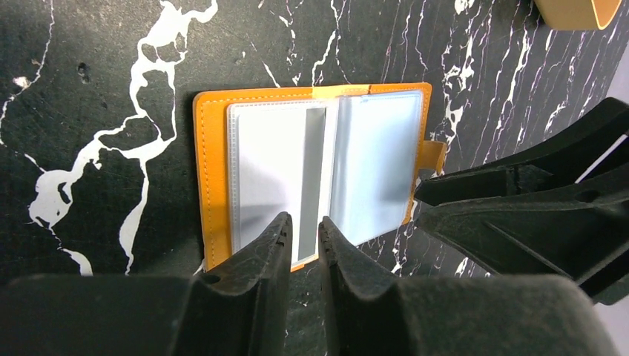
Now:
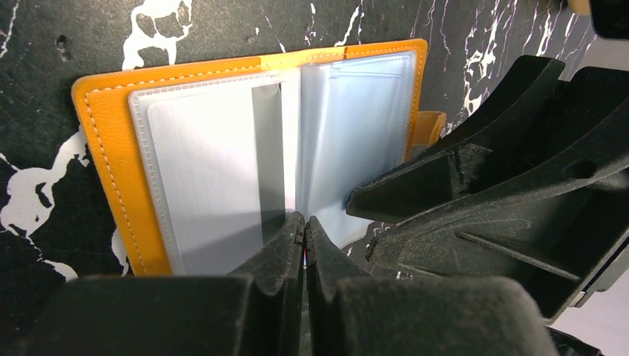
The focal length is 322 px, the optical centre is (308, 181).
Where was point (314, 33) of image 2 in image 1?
[295, 55]
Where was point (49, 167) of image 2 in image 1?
[69, 169]
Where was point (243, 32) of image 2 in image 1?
[232, 55]
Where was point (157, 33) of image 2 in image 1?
[159, 59]
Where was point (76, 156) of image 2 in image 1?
[91, 161]
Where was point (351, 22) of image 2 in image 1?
[329, 44]
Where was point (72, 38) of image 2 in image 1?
[90, 64]
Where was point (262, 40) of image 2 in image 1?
[248, 62]
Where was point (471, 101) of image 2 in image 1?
[452, 112]
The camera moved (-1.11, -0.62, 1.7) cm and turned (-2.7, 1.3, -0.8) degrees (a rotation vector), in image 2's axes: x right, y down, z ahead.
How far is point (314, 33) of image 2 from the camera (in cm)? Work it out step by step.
In image 1: (295, 55)
Lens distortion: small
Corrected for the turn = (295, 55) rotated by (2.7, -1.3, 0.8) degrees = (289, 37)
Parallax in x = 289 - 314 = -25 px
Pixels from centre = 289 - 308 = -19 px
Depth = (focal length * move right - pixels from centre * move ahead) / parallax = (322 * (-1.11) - (-19) * 1.7) / (-25) = (-357.42 - (-32.3)) / (-25) = -325.12 / (-25) = 13.0 cm
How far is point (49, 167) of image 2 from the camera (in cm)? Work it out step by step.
In image 1: (69, 169)
Lens distortion: small
Corrected for the turn = (69, 169) rotated by (2.7, -1.3, 0.8) degrees = (57, 150)
Parallax in y = 150 - 167 = -17 px
Pixels from centre = 150 - 181 = -31 px
Depth = (focal length * move down - pixels from centre * move ahead) / parallax = (322 * (-0.62) - (-31) * 1.7) / (-17) = (-199.64 - (-52.7)) / (-17) = -146.94 / (-17) = 8.6 cm
